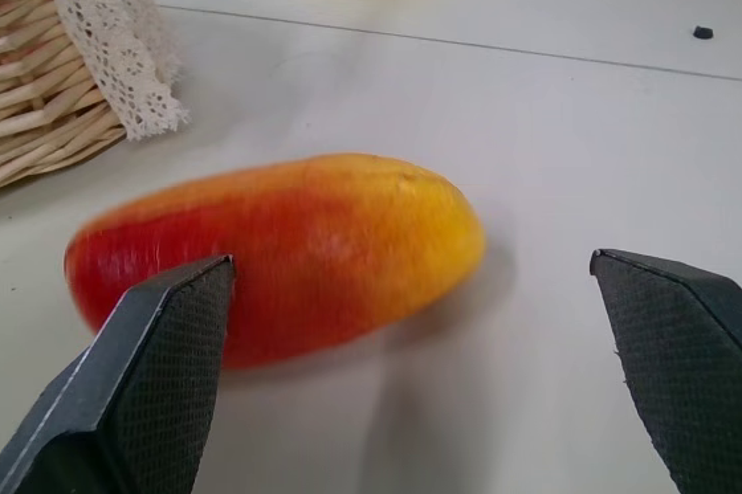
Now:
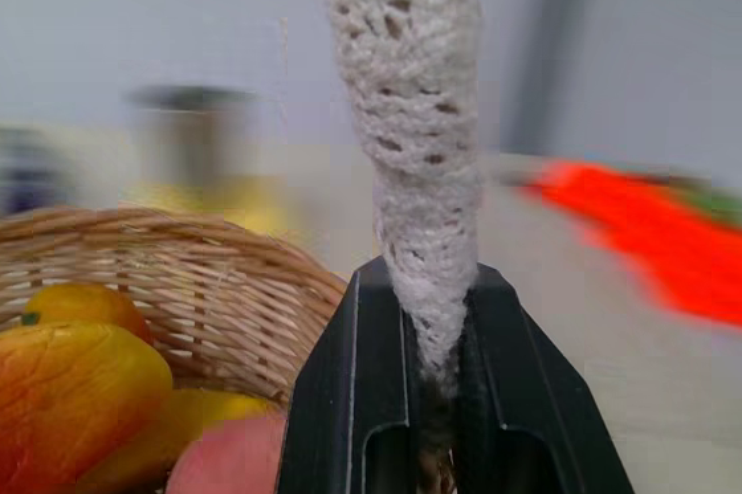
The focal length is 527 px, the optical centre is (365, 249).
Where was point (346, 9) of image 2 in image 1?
moved
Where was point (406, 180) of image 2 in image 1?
moved
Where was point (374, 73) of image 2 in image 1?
moved
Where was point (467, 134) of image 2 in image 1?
moved
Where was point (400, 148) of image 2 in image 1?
moved
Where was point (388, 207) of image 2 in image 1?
moved
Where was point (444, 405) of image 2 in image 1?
moved
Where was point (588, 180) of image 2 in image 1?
out of view
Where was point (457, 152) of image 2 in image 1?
moved
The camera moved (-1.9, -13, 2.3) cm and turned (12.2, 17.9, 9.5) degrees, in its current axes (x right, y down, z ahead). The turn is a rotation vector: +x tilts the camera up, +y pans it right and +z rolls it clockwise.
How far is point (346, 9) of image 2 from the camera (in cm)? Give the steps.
Same point in image 1: it moved, so can't triangulate
Estimated depth ≈ 6.0 cm
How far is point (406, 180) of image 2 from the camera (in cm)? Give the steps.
Same point in image 1: it moved, so can't triangulate
Estimated depth ≈ 6.4 cm
